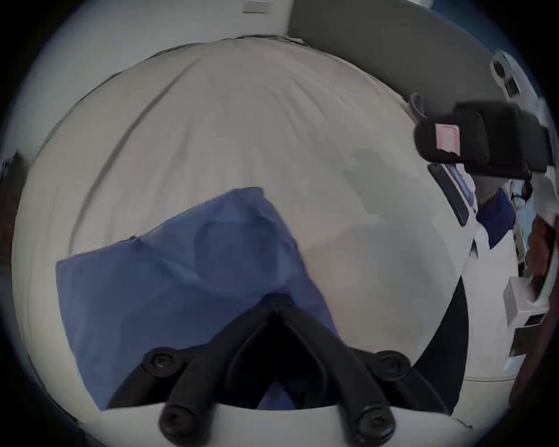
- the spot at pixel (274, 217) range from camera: 146 mm
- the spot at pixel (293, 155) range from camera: 180 mm
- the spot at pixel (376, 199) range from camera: 178 mm
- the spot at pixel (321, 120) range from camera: 220 mm
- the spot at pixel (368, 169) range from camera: 194 mm
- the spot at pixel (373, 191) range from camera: 182 mm
